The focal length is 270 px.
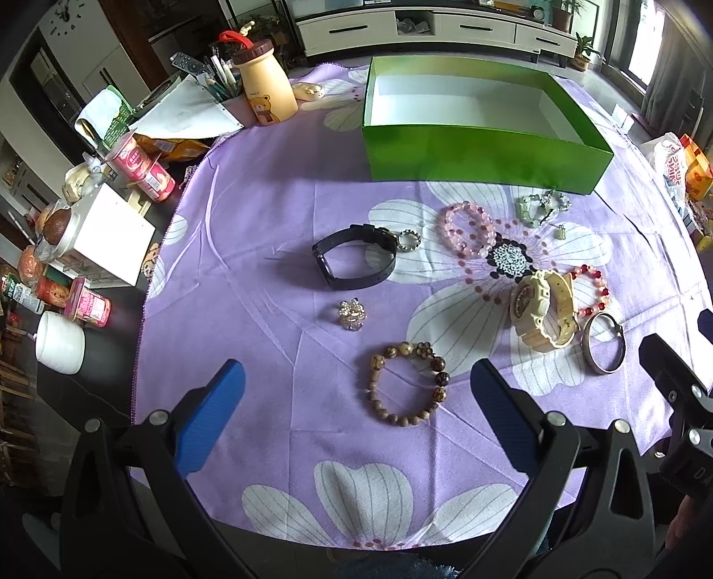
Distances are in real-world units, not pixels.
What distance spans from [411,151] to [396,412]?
23.0cm

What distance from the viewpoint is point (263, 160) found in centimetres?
33.3

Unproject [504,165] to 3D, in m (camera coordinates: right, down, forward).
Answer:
(0.150, -0.119, 0.231)

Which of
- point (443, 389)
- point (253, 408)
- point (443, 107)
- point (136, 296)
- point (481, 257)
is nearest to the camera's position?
point (443, 389)

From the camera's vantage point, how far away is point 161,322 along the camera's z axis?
0.254 m

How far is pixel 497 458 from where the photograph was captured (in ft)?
0.518

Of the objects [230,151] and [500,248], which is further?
[230,151]

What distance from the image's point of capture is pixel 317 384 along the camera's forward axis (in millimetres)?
206

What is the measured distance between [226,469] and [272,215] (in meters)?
0.263

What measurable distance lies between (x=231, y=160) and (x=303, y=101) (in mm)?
167

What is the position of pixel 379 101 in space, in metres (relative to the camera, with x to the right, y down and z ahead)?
(0.035, -0.275, 0.350)

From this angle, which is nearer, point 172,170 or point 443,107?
point 443,107

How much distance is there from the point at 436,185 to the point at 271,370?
0.243m

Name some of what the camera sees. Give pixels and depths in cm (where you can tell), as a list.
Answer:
- silver bangle [604, 341]
- pink bead bracelet [468, 230]
- small brooch [352, 314]: 21.5 cm
- black watch [357, 261]: 24.6 cm
- white cup [60, 343]
- cream watch [544, 312]: 16.3 cm

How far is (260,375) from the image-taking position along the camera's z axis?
215 millimetres

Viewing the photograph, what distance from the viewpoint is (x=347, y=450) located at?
0.181 meters

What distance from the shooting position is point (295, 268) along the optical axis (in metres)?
0.253

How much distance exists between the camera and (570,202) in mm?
231
